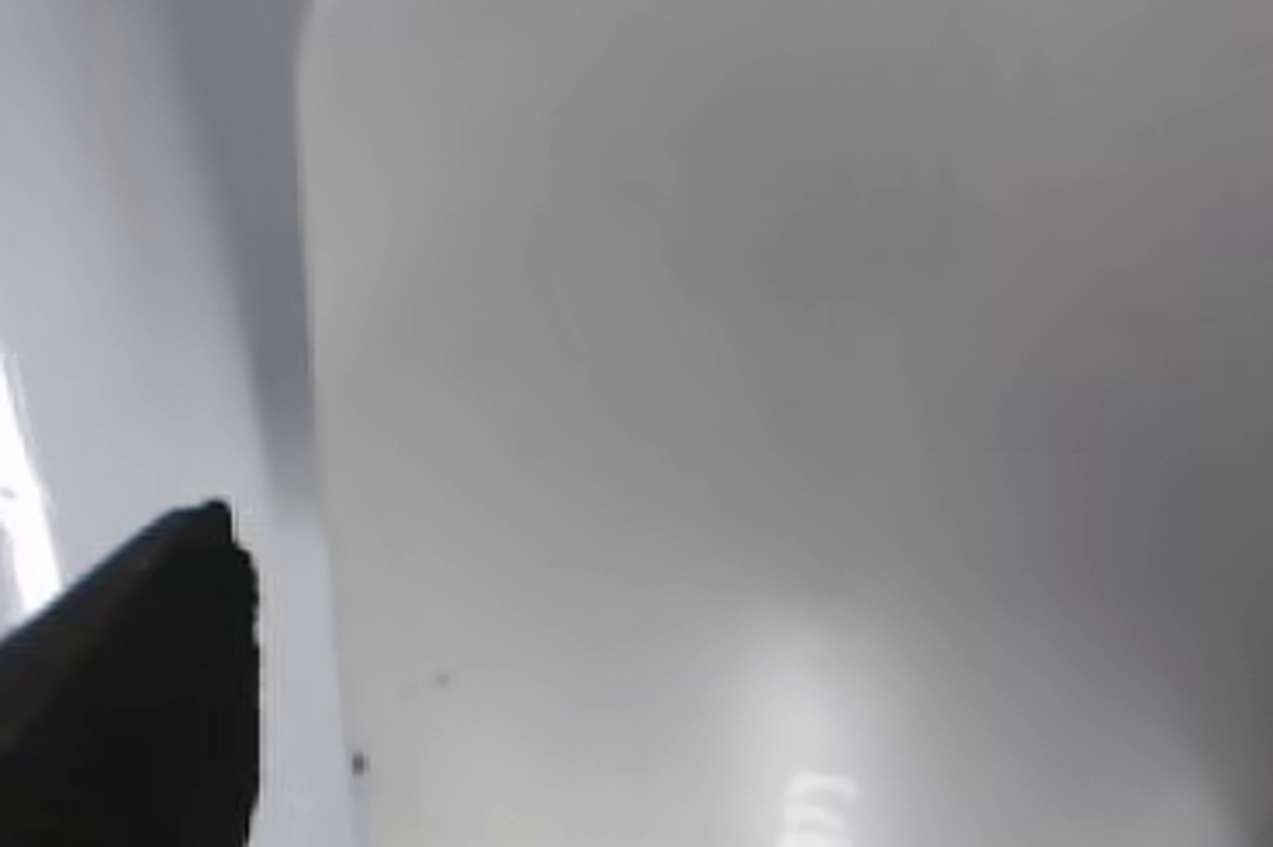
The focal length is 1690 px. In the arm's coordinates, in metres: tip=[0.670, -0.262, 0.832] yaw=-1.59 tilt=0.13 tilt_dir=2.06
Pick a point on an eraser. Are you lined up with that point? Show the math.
Eraser: at (845, 430)
Where the gripper would land: (748, 614)
Offset right in the image ≈ 0.007 m
Offset up in the image ≈ 0.024 m
Image right, in the arm's axes = (cos(yaw), sin(yaw)) = (cos(-1.59), sin(-1.59)) = (-0.019, -1.000)
Image up, in the arm's axes = (-sin(yaw), cos(yaw)) = (1.000, -0.019)
Move = offset right * image right + offset up * image up = 0.007 * (-0.019, -1.000) + 0.024 * (1.000, -0.019) = (0.024, -0.007) m
Target = tip + move = (0.670, -0.262) + (0.024, -0.007) = (0.694, -0.269) m
Length of the move = sqrt(0.024^2 + (-0.007)^2) = 0.025 m
Lined up (within 0.02 m)? 0.025 >= 0.02, so no
